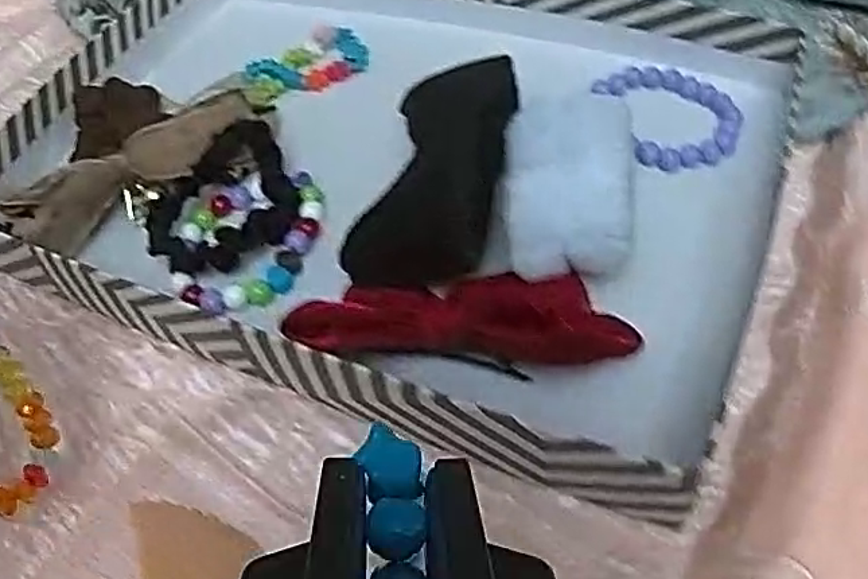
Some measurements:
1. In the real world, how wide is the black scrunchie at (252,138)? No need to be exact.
About 6 centimeters.
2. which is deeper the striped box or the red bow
The red bow.
